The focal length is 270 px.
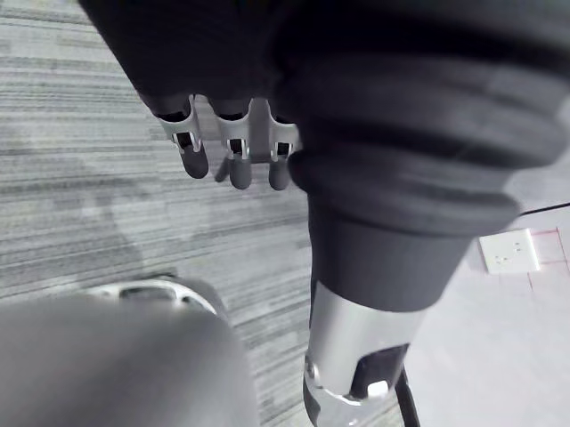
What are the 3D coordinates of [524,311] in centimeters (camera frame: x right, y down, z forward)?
(47.9, 18.4, 55.1)

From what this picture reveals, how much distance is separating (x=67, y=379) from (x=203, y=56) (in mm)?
149

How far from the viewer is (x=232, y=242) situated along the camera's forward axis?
65.7 cm

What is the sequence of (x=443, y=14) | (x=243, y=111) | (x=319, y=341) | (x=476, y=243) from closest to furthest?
(x=443, y=14) → (x=319, y=341) → (x=243, y=111) → (x=476, y=243)

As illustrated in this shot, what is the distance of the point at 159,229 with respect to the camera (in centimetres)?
58.1

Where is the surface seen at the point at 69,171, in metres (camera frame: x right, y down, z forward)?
(-0.430, -0.099, 0.520)

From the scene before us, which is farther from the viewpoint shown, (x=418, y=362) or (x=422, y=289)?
(x=418, y=362)

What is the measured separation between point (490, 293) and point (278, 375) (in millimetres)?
523

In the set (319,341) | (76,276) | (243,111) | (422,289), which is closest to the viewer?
(422,289)

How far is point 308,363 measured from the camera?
0.101 meters

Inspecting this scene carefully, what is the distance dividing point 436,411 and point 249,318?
613 mm

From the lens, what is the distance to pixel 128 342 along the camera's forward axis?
0.147 meters

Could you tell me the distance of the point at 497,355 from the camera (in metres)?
0.608

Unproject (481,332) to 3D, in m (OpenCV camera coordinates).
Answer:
(0.445, 0.258, 0.630)

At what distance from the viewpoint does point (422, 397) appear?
31.49 inches

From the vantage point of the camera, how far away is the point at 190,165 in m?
0.159

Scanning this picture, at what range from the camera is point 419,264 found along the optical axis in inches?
2.49

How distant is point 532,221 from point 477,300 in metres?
0.213

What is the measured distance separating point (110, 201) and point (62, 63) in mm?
304

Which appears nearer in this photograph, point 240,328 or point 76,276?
point 76,276

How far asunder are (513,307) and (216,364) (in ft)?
2.174

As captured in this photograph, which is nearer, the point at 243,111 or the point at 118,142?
the point at 243,111

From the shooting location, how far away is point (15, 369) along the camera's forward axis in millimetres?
125
